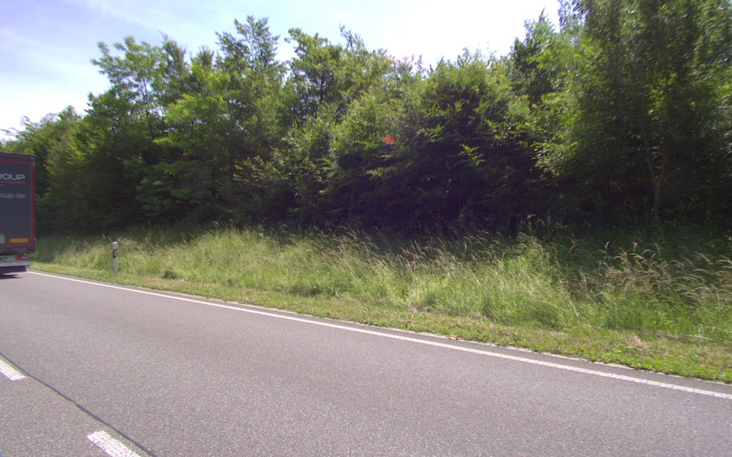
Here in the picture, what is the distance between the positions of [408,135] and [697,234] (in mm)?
8139

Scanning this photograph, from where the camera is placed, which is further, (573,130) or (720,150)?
(573,130)

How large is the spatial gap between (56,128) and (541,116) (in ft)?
145

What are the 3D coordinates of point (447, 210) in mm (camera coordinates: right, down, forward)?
(2569, -557, 15063)

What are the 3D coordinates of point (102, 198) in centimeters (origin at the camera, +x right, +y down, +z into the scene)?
(-1776, -195, 3199)

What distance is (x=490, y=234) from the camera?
42.1 feet

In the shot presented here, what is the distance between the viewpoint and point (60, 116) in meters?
43.3

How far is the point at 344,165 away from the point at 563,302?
1227 centimetres

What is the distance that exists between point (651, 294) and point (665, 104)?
666cm

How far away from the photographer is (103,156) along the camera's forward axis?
3030 cm

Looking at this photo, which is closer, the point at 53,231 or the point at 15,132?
the point at 53,231

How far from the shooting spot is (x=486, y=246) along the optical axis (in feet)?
40.2

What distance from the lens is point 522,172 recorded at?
520 inches

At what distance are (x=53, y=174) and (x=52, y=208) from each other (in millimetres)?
1052

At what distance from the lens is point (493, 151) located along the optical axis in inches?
521

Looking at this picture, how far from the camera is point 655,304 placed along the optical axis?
721cm

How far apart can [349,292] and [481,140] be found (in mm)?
6281

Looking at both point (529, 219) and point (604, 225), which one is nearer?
point (604, 225)

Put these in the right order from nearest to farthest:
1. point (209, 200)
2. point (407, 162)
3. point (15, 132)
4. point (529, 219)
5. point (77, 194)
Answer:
point (529, 219) < point (407, 162) < point (209, 200) < point (77, 194) < point (15, 132)

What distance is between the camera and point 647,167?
12.2 m

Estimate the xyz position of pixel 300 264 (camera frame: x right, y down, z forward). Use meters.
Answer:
(-1.70, 0.90, 12.38)

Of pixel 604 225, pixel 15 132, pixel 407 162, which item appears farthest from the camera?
pixel 15 132

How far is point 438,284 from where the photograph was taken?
10705mm
